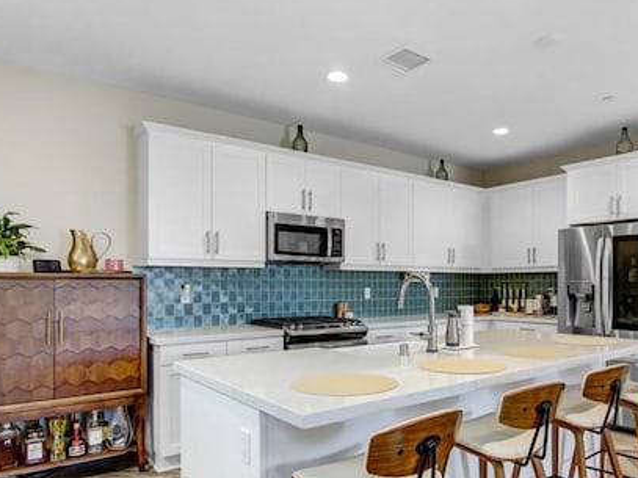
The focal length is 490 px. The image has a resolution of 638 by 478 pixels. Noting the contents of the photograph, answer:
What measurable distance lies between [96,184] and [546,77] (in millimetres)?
3263

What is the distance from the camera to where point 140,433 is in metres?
3.31

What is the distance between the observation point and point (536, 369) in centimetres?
191

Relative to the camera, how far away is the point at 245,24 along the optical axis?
9.32ft

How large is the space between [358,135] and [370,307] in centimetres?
175

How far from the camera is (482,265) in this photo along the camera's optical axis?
5548 millimetres

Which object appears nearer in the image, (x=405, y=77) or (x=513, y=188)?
(x=405, y=77)

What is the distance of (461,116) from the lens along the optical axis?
416cm

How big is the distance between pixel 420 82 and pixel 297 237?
1.59 meters

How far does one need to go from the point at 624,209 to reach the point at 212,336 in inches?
142

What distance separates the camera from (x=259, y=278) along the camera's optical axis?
4373 millimetres

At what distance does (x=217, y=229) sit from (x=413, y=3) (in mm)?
2145

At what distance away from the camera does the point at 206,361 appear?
2.20 m

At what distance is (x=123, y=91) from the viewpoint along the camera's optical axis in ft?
12.8

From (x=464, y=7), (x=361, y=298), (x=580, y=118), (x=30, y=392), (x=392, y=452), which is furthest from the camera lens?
(x=361, y=298)

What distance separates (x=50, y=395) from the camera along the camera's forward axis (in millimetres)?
3098

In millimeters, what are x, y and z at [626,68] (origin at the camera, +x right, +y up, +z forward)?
(2023, 1125, 3077)

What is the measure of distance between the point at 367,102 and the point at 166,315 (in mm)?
2286

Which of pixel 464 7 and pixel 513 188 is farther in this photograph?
pixel 513 188

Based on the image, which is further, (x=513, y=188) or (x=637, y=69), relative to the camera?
(x=513, y=188)

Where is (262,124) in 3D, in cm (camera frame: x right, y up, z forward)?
(-47, 99, 447)

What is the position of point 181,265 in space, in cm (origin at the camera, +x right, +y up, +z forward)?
(-100, -21, 375)

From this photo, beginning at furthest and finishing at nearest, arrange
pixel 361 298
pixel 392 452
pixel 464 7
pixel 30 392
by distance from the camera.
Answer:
pixel 361 298
pixel 30 392
pixel 464 7
pixel 392 452
